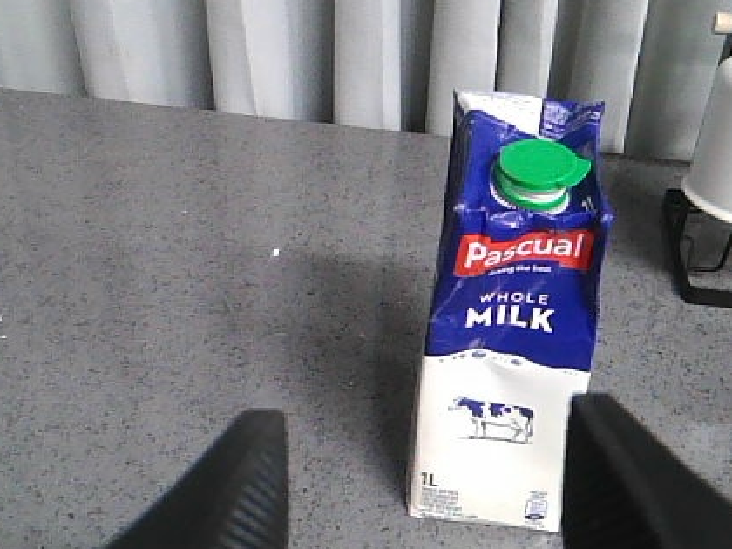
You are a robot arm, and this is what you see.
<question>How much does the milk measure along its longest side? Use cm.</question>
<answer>roughly 21 centimetres</answer>
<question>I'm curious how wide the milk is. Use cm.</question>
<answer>roughly 7 centimetres</answer>
